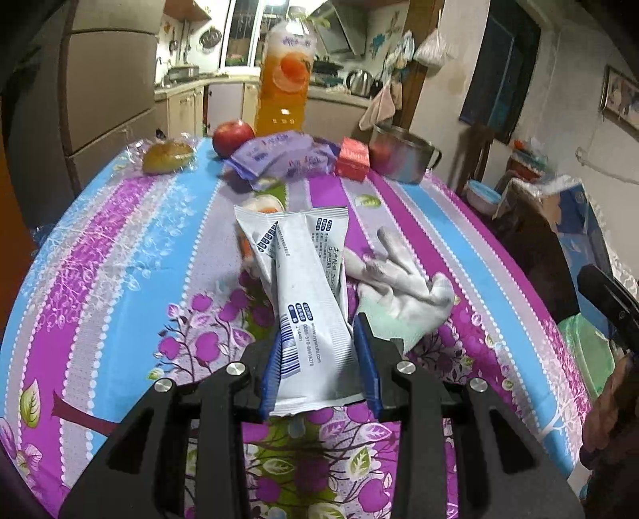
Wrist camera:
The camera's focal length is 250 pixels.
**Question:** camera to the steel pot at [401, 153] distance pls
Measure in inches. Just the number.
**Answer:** 16.7

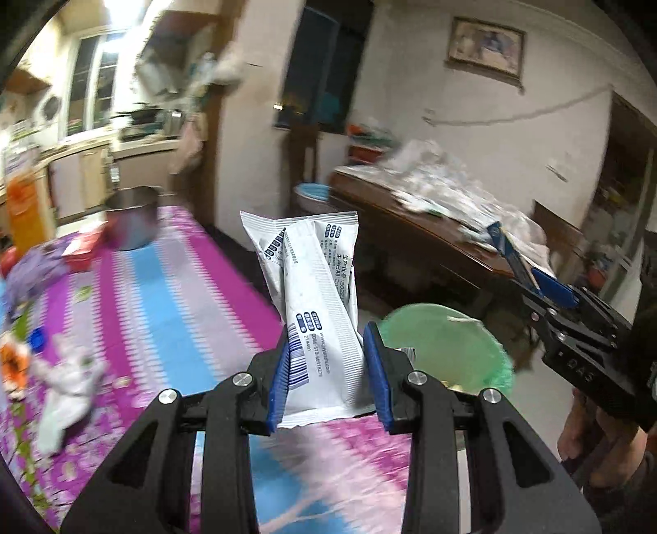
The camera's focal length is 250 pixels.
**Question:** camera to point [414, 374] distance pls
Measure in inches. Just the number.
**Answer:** 2.8

